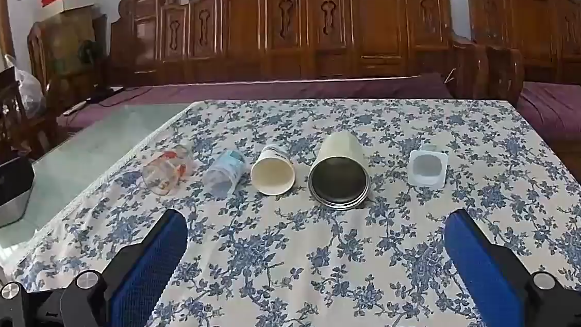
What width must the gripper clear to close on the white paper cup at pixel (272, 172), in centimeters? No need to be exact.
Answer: Roughly 7 cm
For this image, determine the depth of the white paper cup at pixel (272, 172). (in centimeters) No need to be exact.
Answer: Roughly 52 cm
